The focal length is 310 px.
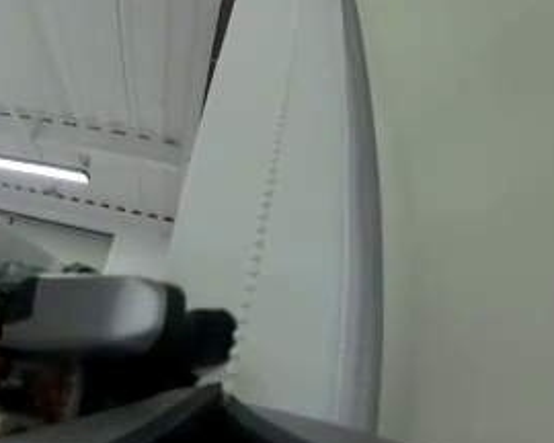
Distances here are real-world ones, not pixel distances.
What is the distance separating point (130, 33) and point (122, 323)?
1.98 metres

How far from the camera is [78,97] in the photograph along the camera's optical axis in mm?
1969

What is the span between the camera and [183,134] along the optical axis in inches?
92.65

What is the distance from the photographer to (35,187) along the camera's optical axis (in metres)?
3.35

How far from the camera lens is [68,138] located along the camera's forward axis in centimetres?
223.9

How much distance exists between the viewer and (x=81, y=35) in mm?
1494

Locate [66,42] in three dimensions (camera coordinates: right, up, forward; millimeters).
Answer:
(-1260, 1153, 1517)

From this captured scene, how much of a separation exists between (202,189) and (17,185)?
460.1 cm

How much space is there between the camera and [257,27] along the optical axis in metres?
0.32

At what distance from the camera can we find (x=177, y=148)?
2501mm

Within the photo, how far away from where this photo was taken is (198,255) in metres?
0.21

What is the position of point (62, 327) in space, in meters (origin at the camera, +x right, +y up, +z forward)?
(-0.071, -0.036, 0.085)

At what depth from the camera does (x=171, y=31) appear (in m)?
1.52

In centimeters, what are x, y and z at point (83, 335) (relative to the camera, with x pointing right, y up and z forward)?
(-6.1, -3.6, 8.3)

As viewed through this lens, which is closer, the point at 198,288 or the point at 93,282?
the point at 93,282

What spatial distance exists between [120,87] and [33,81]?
0.72 metres

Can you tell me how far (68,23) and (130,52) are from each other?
0.41 m

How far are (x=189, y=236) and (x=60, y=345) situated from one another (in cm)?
13.0

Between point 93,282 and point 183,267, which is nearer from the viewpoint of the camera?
point 93,282

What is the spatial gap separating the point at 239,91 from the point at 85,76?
217.2cm
